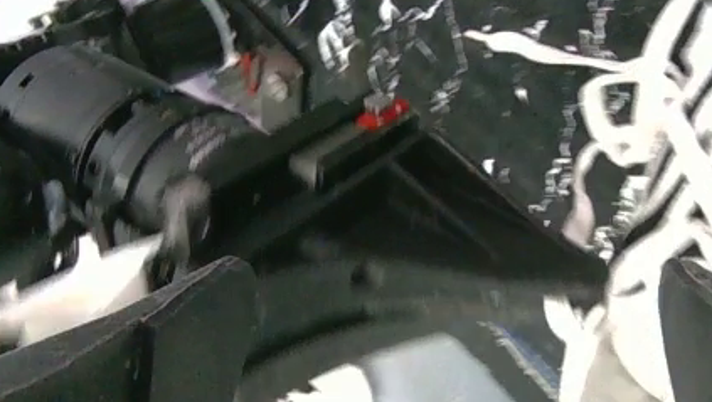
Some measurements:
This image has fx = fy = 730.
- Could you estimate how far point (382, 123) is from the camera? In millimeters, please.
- 237mm from the camera.
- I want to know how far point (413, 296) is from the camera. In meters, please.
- I'd say 0.214m.
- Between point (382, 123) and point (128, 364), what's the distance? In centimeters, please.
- Close to 14.7cm.
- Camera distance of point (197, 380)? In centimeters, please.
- It's roughly 12.6cm from the lens.
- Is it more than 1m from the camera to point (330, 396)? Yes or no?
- no
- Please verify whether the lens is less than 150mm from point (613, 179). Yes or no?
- no
